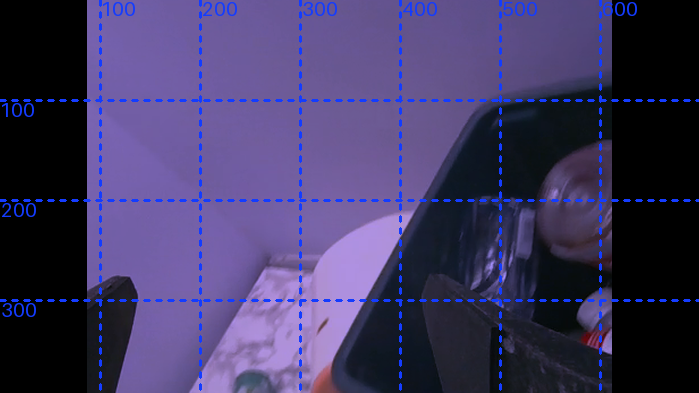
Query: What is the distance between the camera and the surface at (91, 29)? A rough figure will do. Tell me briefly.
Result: Depth: 28 in.
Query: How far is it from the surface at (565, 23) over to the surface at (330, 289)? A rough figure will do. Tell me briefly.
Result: I'd say 13 in.
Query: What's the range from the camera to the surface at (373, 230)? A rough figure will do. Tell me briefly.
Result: It's 22 in away.
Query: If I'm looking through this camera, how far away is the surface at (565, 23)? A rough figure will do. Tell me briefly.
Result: Close to 16 in.
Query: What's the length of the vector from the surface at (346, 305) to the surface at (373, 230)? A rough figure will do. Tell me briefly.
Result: Straight line: 4 in.
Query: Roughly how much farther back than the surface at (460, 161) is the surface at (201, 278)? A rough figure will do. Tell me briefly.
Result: 25 in farther.
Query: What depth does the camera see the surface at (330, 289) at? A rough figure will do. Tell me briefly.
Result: Its depth is about 21 in.
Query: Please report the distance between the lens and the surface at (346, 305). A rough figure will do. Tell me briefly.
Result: That's 19 in.
